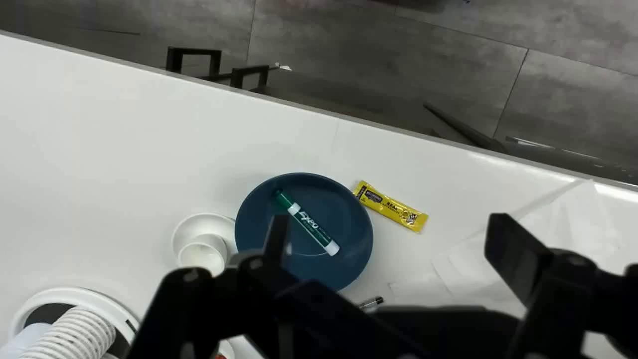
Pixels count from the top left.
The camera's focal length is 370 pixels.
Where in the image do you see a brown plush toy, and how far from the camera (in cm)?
Not visible.

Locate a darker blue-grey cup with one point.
Not in frame.

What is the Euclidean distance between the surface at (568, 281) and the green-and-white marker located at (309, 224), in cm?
About 42.1 cm.

